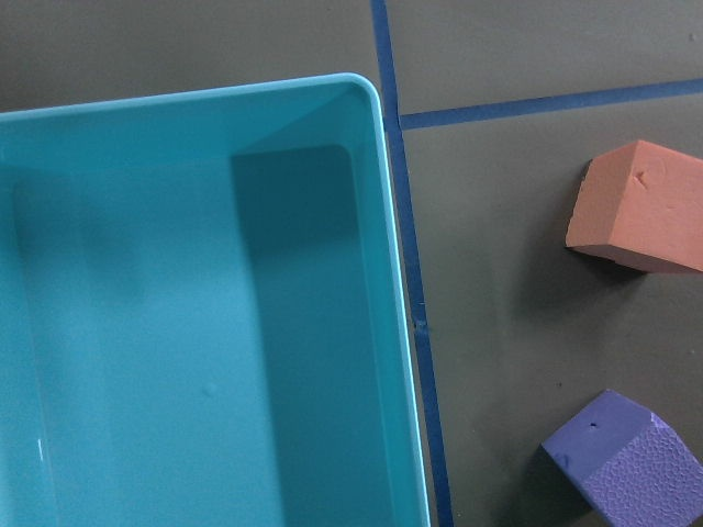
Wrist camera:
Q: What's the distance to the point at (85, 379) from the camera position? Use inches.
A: The depth is 13.0 inches.
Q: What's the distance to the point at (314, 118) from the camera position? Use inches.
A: The depth is 10.9 inches.
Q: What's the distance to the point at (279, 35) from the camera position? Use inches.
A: The depth is 13.0 inches.
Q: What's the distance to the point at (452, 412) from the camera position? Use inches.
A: The depth is 13.4 inches.
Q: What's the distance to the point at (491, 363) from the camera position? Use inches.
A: The depth is 13.4 inches.
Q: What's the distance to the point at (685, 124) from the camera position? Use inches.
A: The depth is 13.4 inches.
